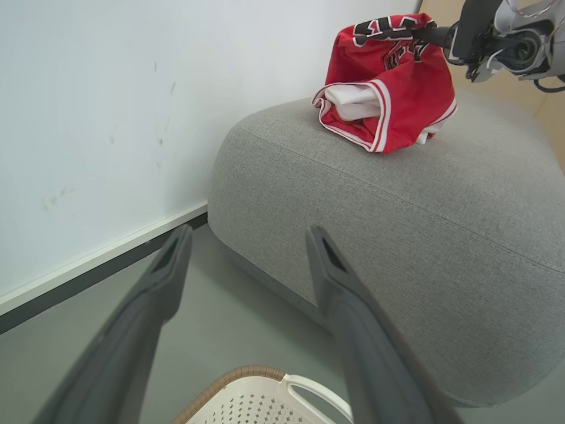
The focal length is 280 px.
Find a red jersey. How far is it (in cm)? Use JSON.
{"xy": [394, 100], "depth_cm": 36.2}
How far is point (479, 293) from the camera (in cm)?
30.7
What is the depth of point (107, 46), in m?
0.38
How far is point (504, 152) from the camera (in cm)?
43.2
